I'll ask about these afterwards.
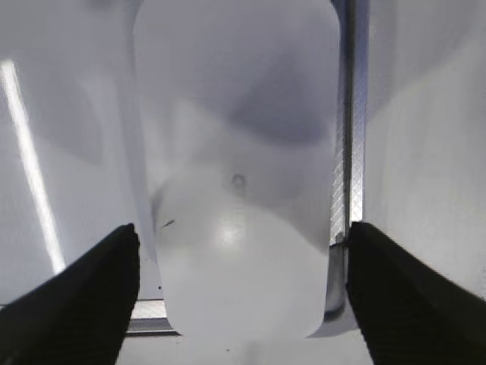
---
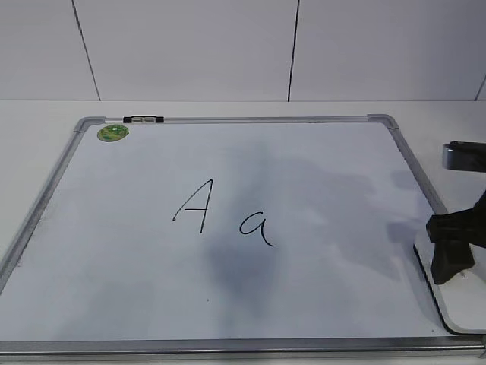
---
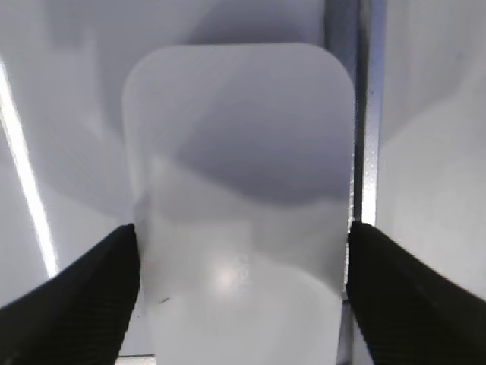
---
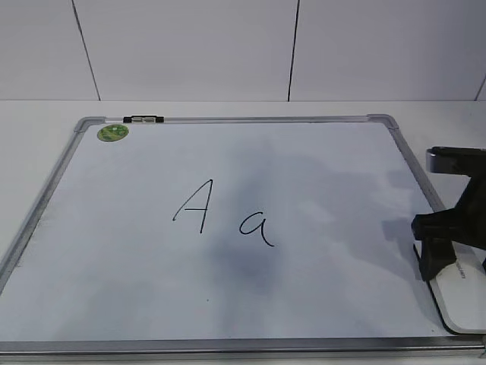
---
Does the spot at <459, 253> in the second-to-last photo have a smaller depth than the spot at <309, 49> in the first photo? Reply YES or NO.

NO.

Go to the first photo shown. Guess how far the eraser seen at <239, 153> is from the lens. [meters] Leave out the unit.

0.122

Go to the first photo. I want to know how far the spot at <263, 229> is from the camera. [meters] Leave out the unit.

0.131

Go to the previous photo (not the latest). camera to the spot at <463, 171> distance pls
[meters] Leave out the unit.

0.143

